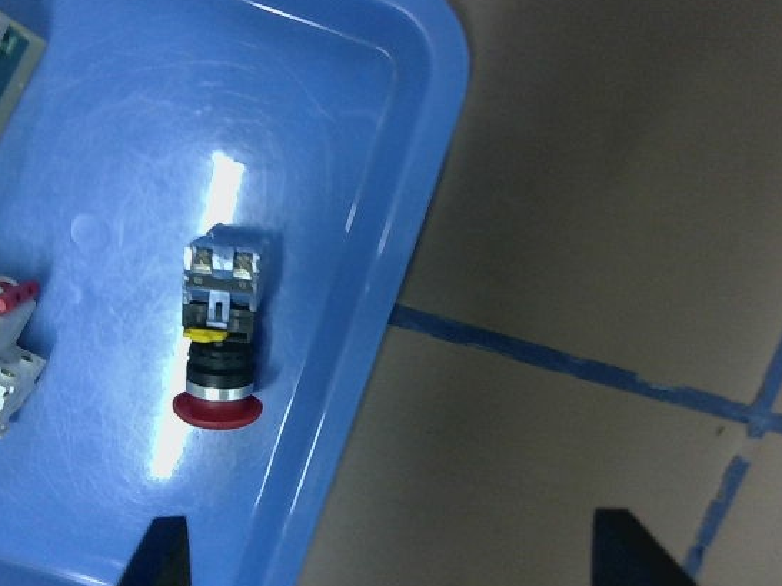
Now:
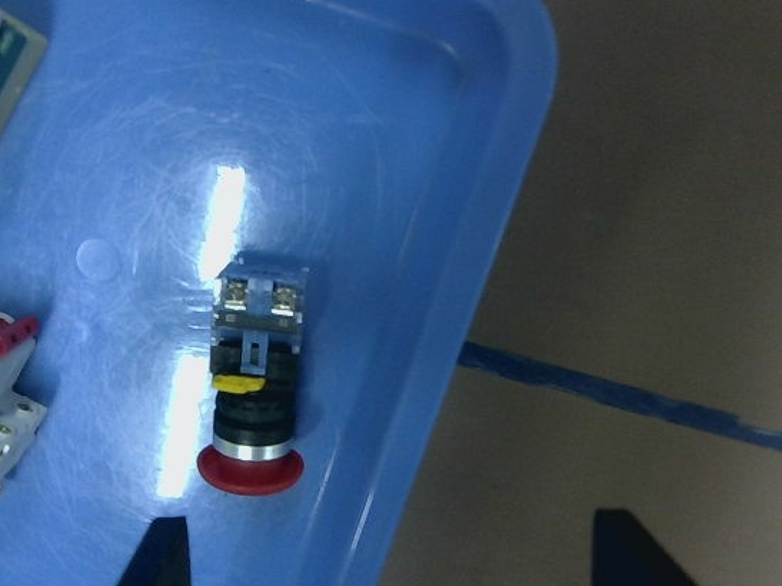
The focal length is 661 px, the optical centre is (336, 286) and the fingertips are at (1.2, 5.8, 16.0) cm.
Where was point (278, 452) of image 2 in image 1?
[240, 394]
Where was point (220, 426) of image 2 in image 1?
[191, 372]
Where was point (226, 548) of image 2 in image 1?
[199, 480]
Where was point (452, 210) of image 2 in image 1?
[386, 193]
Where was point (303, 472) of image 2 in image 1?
[262, 412]
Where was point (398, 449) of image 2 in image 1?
[340, 394]
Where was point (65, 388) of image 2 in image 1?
[61, 343]
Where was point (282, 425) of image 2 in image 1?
[243, 372]
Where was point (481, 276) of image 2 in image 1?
[407, 250]
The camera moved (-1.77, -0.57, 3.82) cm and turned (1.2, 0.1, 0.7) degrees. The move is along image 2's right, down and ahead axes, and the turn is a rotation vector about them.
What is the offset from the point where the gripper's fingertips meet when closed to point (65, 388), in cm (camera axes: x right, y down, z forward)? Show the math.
In image 1: (61, 343)
Lens distortion: small
With the camera's turn undone = (61, 343) rotated by (-1.2, -0.1, -0.7) degrees = (60, 360)
Shift in y = 360 − 388 = -28 px
Pixels from centre = 360 − 286 = 74 px
Depth = (focal length × move down − pixels from centre × move ahead) ÷ shift = (661 × (-0.57) − 74 × 3.82) ÷ (-28) = (-376.77 − 282.68) ÷ (-28) = -659.45 ÷ (-28) = 23.6 cm
Right of the camera = (x − centre x) × depth ÷ focal length = (65 − 336) × 23.6 ÷ 661 = -9.7 cm
Down from the camera = (y − centre y) × depth ÷ focal length = (388 − 286) × 23.6 ÷ 661 = 3.6 cm
From the fingertips = (right, down, depth) − fingertips = (-9.7, 3.6, 23.6) − (1.2, 5.8, 16.0) = (-10.9, -2.2, 7.6) cm
Would closing now pinch that exact spot? no
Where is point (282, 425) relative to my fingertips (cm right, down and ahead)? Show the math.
In image 1: (243, 372)
Lens distortion: small
With the camera's turn undone = (243, 372) rotated by (-1.2, -0.1, -0.7) degrees = (243, 387)
Shift in x = 243 − 282 = -39 px
Pixels from centre = 243 − 336 = -93 px
Depth = (focal length × move right − pixels from centre × move ahead) ÷ shift = (661 × (-1.77) − (-93) × 3.82) ÷ (-39) = (-1169.97 − (-355.26)) ÷ (-39) = -814.71 ÷ (-39) = 20.9 cm
Right of the camera = (x − centre x) × depth ÷ focal length = (282 − 336) × 20.9 ÷ 661 = -1.7 cm
Down from the camera = (y − centre y) × depth ÷ focal length = (425 − 286) × 20.9 ÷ 661 = 4.4 cm
From the fingertips = (right, down, depth) − fingertips = (-1.7, 4.4, 20.9) − (1.2, 5.8, 16.0) = (-2.9, -1.4, 4.9) cm
Would closing now pinch that exact spot? no
